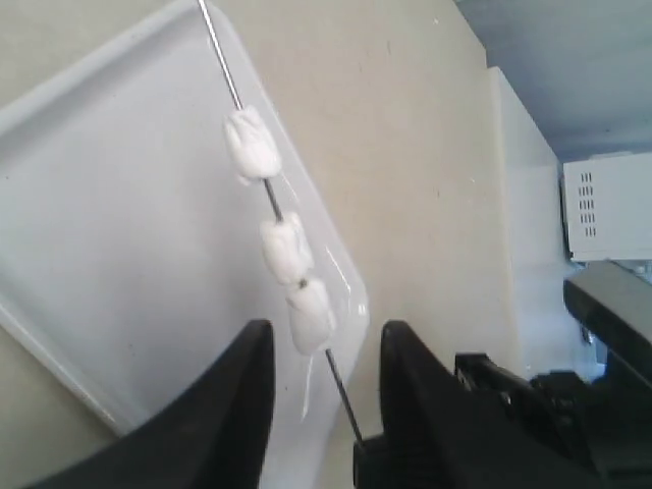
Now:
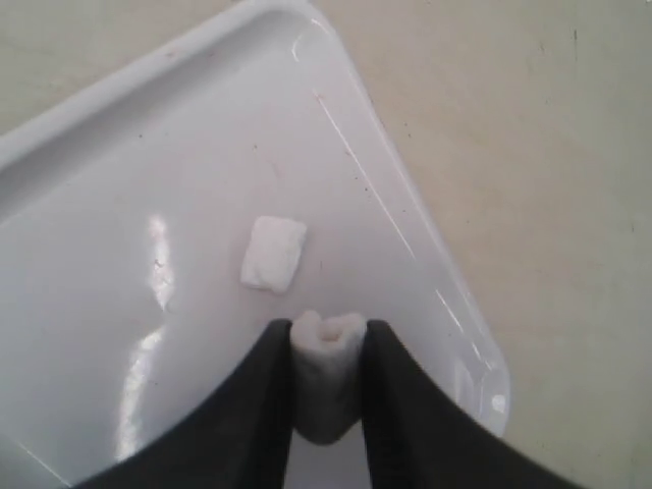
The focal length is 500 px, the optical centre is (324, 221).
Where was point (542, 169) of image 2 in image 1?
[378, 145]
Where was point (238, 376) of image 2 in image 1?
on the gripper
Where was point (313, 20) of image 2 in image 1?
[223, 20]
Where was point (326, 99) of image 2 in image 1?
[237, 78]
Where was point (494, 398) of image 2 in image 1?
[359, 306]
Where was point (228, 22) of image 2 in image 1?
[168, 16]
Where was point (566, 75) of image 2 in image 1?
[390, 78]
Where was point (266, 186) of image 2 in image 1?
[204, 137]
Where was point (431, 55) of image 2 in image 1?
[302, 54]
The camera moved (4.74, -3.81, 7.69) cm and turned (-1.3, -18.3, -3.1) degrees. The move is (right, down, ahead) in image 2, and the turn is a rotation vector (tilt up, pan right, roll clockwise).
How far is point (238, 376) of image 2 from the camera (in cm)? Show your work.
Match in image 1: it moves with the camera, so can't triangulate
Depth by eye: about 8.9 cm
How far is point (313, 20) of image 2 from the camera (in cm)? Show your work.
Match in image 1: (223, 20)
Lens distortion: small
Without the rotation = (223, 20) rotated by (1.3, 18.3, 3.1) degrees = (395, 8)
Shift in x = 395 - 313 = 82 px
Pixels from centre = 395 - 324 = 71 px
Depth = (focal length * move right - pixels from centre * move ahead) / shift = (500 * 4.74 - 71 * 7.69) / 82 = (2370 - 545.99) / 82 = 1824.01 / 82 = 22.2 cm
